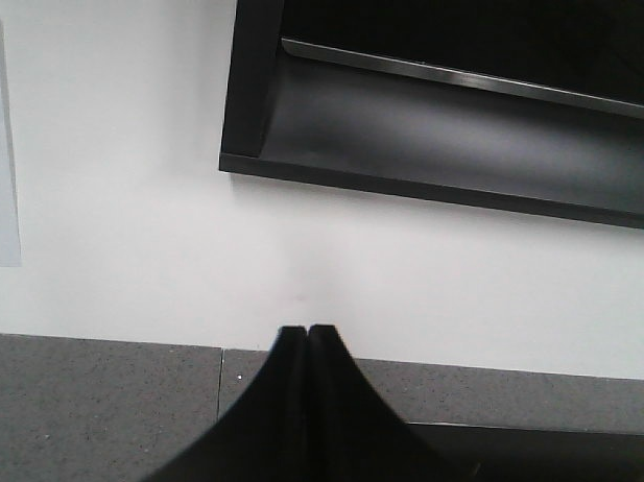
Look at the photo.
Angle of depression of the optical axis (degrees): 35
